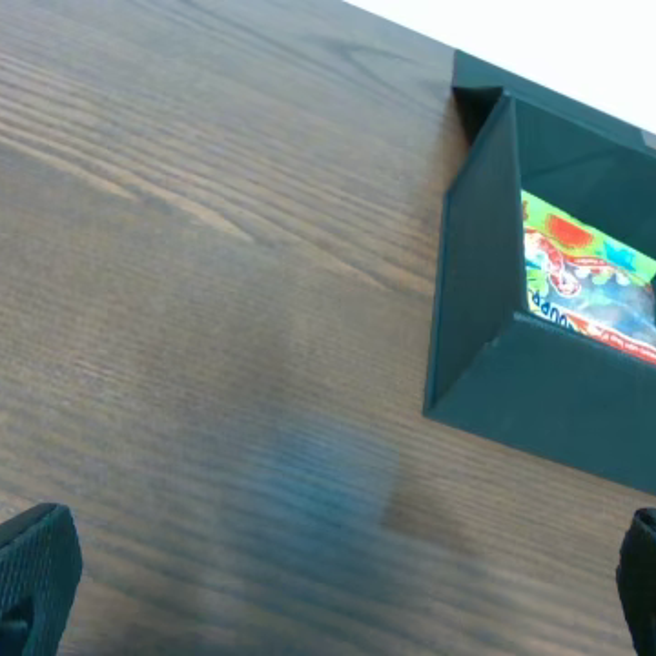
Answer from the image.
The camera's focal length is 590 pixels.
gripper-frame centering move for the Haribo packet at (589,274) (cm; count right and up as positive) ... +14.1, -4.9
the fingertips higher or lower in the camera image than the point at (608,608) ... higher
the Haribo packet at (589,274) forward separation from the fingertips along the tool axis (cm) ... 24.9
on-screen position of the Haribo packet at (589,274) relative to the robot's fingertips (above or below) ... above
